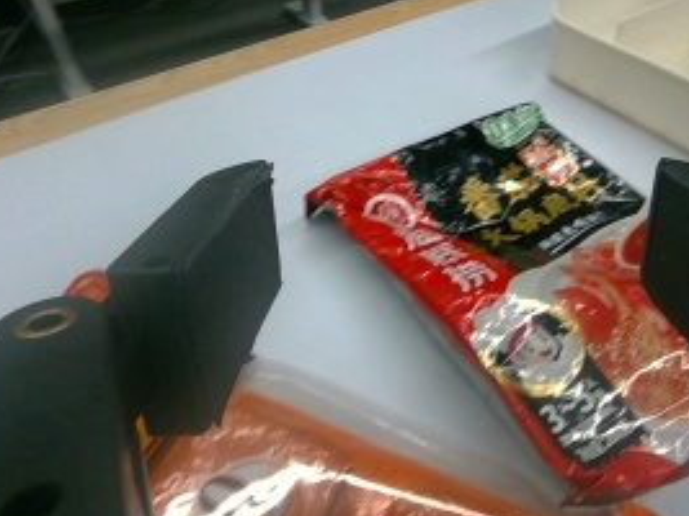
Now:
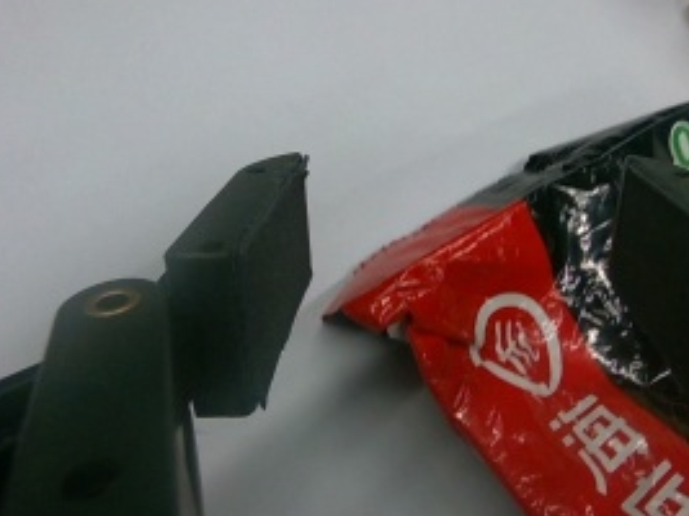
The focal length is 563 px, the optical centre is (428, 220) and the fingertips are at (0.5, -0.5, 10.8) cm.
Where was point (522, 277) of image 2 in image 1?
[393, 185]
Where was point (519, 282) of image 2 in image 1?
[392, 188]
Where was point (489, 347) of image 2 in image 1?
[374, 213]
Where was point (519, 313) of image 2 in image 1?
[393, 202]
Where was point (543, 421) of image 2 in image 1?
[407, 244]
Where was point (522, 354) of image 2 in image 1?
[394, 218]
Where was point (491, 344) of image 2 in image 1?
[376, 212]
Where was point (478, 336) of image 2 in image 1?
[368, 208]
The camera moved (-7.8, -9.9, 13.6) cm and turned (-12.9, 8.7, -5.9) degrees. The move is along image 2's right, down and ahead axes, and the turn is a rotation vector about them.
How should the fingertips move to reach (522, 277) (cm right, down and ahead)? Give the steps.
In image 1: (393, 185)
Lens distortion: small
Corrected for the turn = (393, 185) rotated by (12.9, -8.7, 5.9) degrees = (313, 43)
Disparity in y = 43 - 277 = -234 px
Pixels from centre = 43 - 220 = -177 px
Depth = (focal length · move down - pixels from centre · move ahead) / disparity = (563 · (-9.9) - (-177) · 13.6) / (-234) = (-5573.7 - (-2407.2)) / (-234) = -3166.5 / (-234) = 13.5 cm
Right of the camera = (x - centre x) · depth / focal length = (522 - 428) · 13.5 / 563 = 2.3 cm
Down from the camera = (y - centre y) · depth / focal length = (277 - 220) · 13.5 / 563 = 1.4 cm
Offset = (right, down, depth) - fingertips = (2.3, 1.4, 13.5) - (0.5, -0.5, 10.8) = (1.8, 1.9, 2.7) cm
Would the fingertips close on that exact spot? no
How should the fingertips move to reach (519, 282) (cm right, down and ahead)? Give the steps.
In image 1: (392, 188)
Lens distortion: small
Corrected for the turn = (392, 188) rotated by (12.9, -8.7, 5.9) degrees = (312, 46)
Disparity in y = 46 - 282 = -236 px
Pixels from centre = 46 - 220 = -174 px
Depth = (focal length · move down - pixels from centre · move ahead) / disparity = (563 · (-9.9) - (-174) · 13.6) / (-236) = (-5573.7 - (-2366.4)) / (-236) = -3207.3 / (-236) = 13.6 cm
Right of the camera = (x - centre x) · depth / focal length = (519 - 428) · 13.6 / 563 = 2.2 cm
Down from the camera = (y - centre y) · depth / focal length = (282 - 220) · 13.6 / 563 = 1.5 cm
Offset = (right, down, depth) - fingertips = (2.2, 1.5, 13.6) - (0.5, -0.5, 10.8) = (1.7, 2.0, 2.8) cm
Would the fingertips close on that exact spot? no
